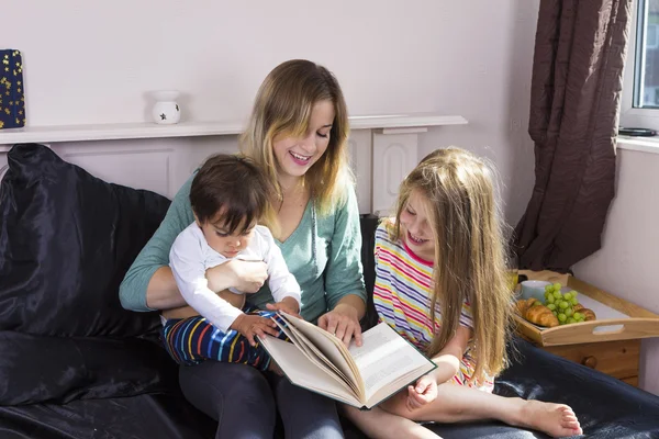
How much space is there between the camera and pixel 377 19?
2324mm

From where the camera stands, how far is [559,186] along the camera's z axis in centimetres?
233

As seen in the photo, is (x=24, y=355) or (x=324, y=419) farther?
(x=24, y=355)

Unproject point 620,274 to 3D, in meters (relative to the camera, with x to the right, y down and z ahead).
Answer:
(0.86, 0.16, 2.32)

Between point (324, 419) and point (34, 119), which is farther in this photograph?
point (34, 119)

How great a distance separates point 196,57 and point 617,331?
4.40ft

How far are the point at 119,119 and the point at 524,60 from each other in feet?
4.19

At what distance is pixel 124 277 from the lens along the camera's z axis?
5.99 ft

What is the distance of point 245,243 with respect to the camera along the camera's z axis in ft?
5.38

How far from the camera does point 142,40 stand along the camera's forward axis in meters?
2.07

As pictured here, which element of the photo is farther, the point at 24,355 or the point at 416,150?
the point at 416,150

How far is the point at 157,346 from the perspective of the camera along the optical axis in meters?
1.89

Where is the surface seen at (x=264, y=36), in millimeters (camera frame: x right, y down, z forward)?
(-182, -511, 2199)

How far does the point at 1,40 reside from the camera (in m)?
1.94

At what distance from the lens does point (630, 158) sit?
225 centimetres

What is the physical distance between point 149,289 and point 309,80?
57cm

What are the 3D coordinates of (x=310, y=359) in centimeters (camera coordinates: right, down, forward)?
(-3, 25, 142)

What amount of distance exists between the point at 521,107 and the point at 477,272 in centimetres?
104

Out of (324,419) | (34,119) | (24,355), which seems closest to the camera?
(324,419)

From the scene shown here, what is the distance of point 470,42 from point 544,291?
80 cm

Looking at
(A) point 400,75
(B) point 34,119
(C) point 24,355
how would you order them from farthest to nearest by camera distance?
(A) point 400,75 → (B) point 34,119 → (C) point 24,355

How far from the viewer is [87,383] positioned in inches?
66.8

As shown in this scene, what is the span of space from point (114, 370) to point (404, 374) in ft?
2.23
